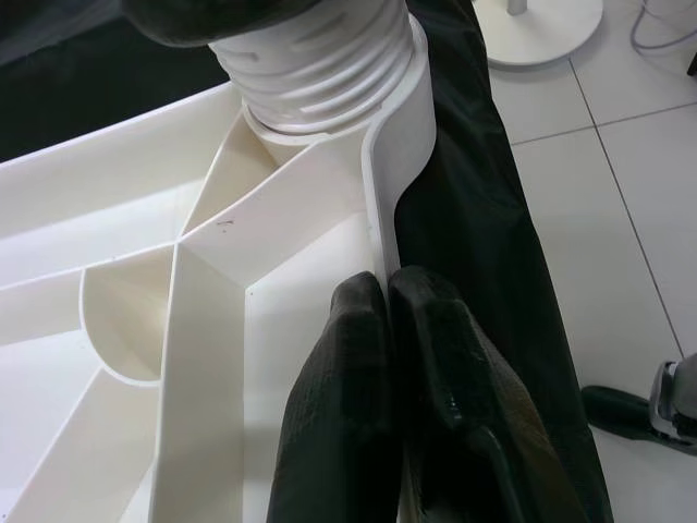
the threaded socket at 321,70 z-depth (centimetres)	10.0
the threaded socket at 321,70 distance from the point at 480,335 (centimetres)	6.8
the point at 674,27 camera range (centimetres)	86.6
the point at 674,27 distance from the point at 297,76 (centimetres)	107.5
